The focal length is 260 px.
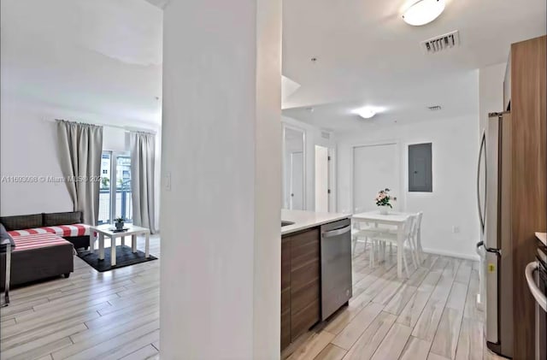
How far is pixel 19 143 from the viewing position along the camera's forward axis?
3.91 meters

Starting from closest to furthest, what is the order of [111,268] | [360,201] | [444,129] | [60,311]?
[60,311], [111,268], [444,129], [360,201]

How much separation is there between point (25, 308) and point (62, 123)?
3202 millimetres

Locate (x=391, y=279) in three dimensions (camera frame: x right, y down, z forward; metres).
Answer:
(1.46, 1.22, 3.25)

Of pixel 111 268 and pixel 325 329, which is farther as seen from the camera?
pixel 111 268

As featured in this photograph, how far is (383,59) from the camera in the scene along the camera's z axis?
242cm

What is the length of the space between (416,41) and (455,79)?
3.71 feet

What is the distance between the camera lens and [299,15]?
5.92 feet

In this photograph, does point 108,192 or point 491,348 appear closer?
point 491,348

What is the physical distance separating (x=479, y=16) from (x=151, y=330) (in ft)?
10.9

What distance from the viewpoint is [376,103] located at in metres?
3.82

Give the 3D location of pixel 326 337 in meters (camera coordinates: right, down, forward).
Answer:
(0.41, 1.20, 2.01)

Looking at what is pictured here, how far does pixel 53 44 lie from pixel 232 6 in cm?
222

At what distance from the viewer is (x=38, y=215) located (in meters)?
4.28

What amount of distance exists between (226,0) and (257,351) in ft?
5.13

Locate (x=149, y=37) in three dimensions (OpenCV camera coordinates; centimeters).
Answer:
(-106, -122, 226)

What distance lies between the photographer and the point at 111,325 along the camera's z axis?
2.17 metres

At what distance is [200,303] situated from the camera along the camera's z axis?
1.34m

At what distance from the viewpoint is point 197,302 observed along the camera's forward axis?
4.47ft

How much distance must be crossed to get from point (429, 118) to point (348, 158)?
1.73 meters

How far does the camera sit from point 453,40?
2070mm

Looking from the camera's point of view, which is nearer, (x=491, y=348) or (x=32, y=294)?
(x=491, y=348)

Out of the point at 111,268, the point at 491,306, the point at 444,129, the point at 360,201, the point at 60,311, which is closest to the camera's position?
the point at 491,306
